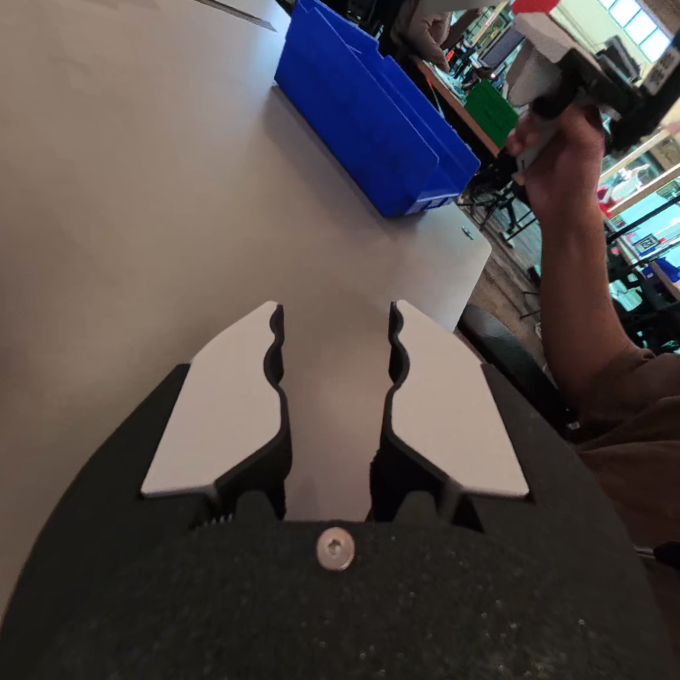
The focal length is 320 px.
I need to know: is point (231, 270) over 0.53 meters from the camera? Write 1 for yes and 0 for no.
0
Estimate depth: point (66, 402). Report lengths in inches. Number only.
5.8
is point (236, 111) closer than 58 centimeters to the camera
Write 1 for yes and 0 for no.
1
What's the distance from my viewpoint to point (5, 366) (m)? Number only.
0.141
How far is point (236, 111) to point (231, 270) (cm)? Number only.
23.9
